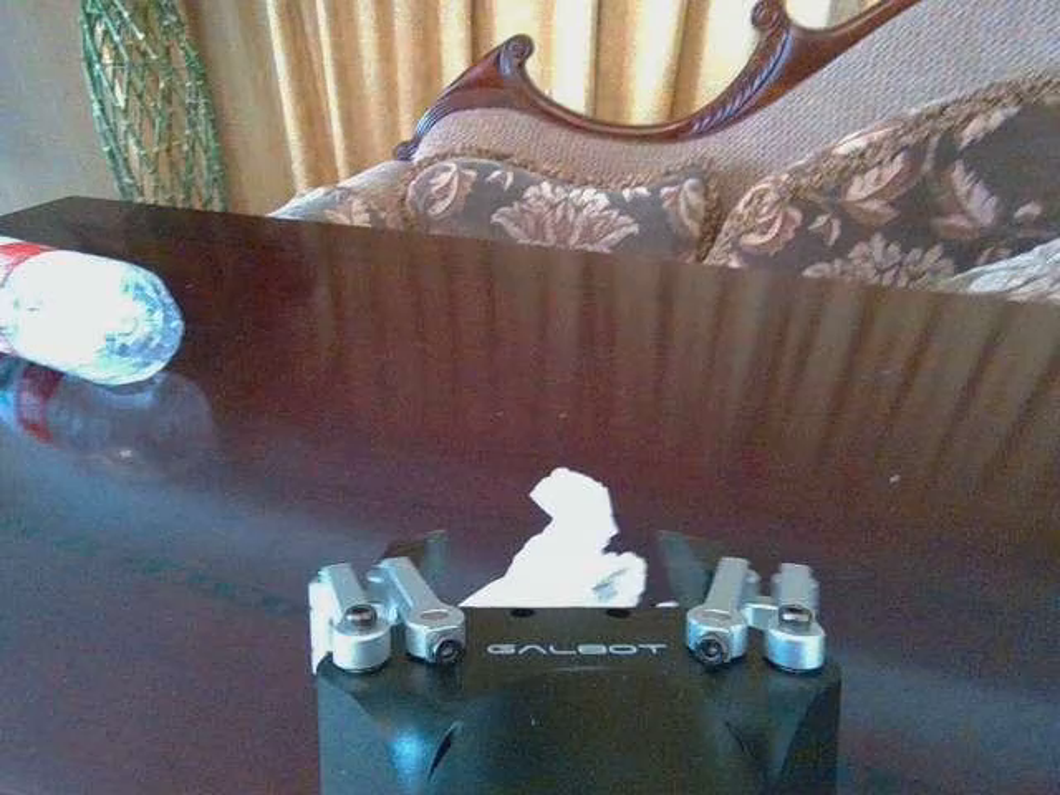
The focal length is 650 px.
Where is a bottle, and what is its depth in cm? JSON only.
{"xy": [83, 317], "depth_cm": 31.5}
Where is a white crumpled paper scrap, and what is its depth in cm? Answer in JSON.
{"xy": [563, 537], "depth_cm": 24.1}
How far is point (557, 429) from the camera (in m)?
0.305
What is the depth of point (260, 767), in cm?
17.8
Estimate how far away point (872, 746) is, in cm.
18.2
